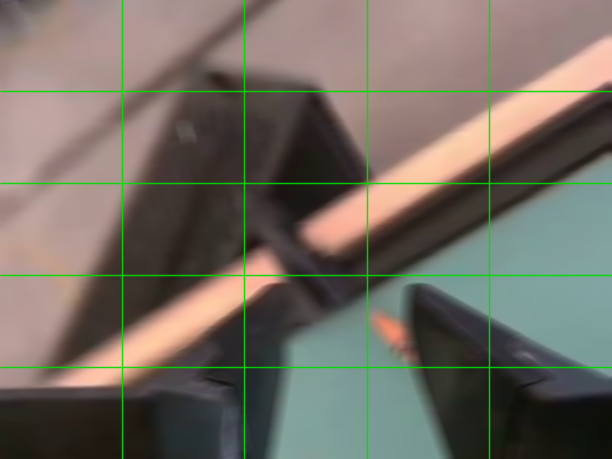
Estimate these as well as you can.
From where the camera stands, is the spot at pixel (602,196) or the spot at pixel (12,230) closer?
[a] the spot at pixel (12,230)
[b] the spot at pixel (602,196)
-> b
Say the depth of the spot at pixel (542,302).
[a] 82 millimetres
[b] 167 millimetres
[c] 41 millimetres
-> b
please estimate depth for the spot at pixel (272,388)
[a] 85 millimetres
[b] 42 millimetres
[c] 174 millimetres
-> a
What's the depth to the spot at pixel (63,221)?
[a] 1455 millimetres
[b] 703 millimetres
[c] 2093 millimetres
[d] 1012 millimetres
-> a
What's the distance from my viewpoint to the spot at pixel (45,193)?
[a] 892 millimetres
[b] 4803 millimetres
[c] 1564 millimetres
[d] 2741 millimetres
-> c
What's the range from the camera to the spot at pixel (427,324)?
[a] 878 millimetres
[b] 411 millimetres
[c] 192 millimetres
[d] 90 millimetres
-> d
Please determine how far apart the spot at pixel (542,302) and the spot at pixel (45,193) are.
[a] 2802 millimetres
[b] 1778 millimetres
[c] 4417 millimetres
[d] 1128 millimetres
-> b
